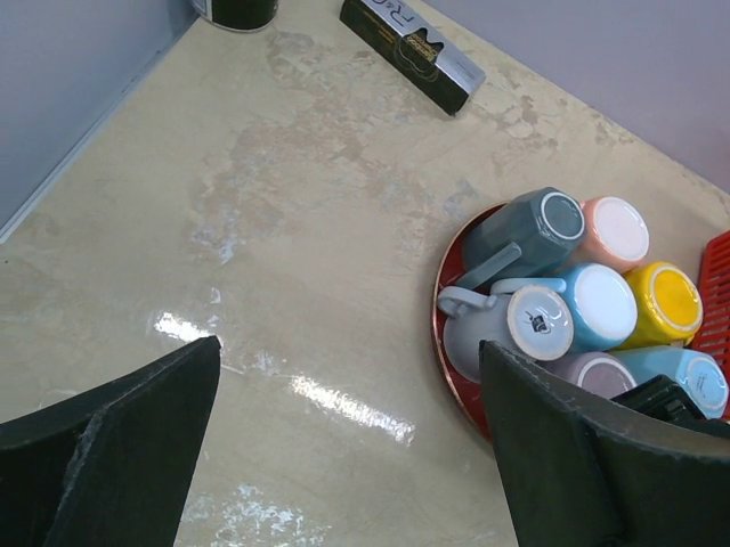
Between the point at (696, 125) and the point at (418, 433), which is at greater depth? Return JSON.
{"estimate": "point at (696, 125)"}

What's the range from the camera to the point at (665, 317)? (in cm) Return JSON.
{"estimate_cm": 43.4}

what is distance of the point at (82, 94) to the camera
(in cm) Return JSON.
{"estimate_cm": 40.5}

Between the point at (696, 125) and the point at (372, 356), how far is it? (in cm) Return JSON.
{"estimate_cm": 57.1}

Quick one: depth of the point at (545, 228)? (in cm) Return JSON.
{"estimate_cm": 38.6}

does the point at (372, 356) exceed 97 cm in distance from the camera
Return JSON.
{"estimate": false}

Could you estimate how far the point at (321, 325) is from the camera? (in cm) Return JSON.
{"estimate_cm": 41.6}

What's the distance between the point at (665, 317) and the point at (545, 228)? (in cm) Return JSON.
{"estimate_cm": 16.7}

